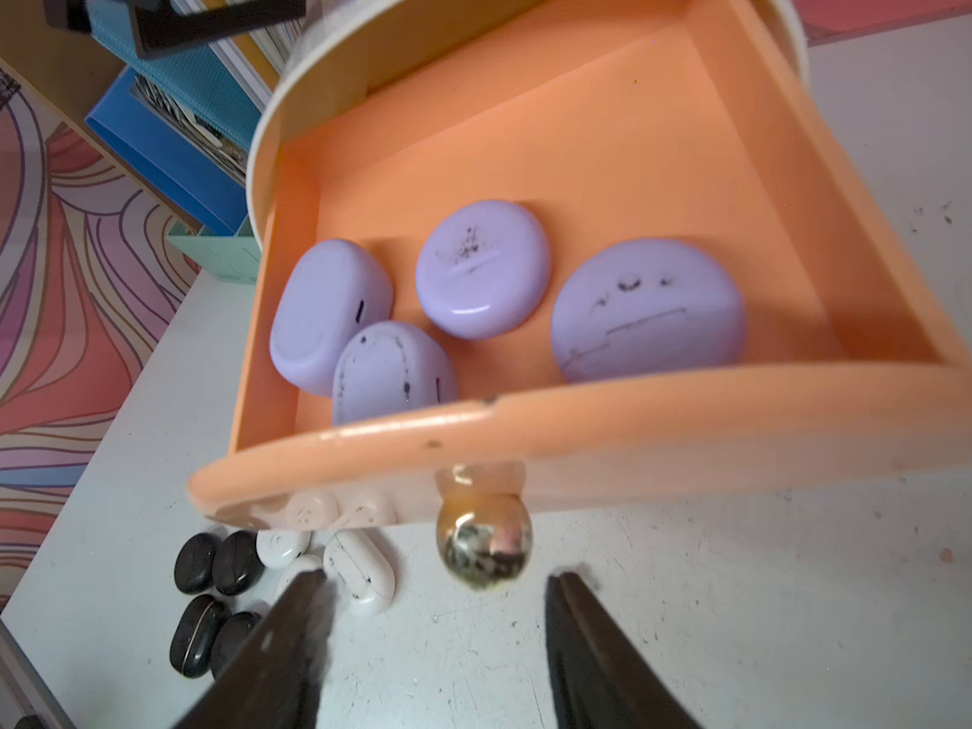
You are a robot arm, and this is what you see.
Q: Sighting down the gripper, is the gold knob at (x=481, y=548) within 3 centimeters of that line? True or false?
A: True
